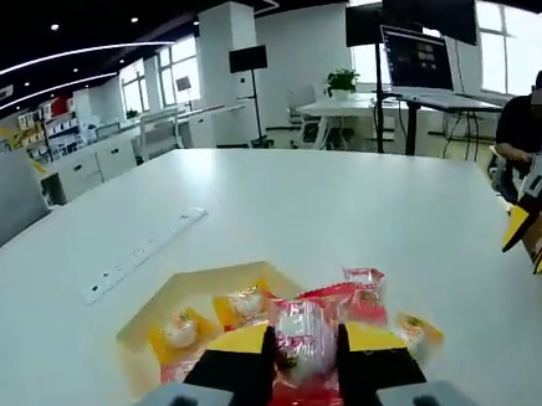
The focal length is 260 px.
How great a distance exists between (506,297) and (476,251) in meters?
0.095

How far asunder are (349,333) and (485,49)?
5128 millimetres

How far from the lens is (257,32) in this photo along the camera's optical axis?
4479mm

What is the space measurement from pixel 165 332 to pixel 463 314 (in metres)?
0.303

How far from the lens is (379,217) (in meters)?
0.402

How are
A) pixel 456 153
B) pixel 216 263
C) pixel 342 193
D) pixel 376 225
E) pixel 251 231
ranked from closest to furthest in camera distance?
pixel 216 263 → pixel 376 225 → pixel 251 231 → pixel 342 193 → pixel 456 153

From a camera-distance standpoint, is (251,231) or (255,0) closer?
(251,231)

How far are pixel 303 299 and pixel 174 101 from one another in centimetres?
635.3

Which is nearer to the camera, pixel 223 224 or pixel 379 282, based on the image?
pixel 379 282

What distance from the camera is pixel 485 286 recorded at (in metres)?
0.220

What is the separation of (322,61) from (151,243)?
4.758 m

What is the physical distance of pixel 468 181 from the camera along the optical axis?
468 millimetres

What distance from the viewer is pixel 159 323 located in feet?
0.810

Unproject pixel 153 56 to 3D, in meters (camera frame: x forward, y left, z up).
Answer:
(5.258, 3.016, 3.527)

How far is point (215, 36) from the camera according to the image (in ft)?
12.119

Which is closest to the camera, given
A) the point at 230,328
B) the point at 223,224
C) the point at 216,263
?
the point at 230,328

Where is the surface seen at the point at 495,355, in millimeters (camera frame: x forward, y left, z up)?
(142, -200, -147)

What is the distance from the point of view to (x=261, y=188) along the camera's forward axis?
58.8cm

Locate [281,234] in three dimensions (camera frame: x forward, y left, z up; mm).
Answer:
(405, -16, -48)

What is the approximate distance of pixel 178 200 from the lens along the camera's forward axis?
58.6 cm

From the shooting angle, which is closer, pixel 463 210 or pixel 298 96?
pixel 463 210

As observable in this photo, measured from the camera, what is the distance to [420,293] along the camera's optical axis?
24.5 cm

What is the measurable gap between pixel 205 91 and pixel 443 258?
4.634m
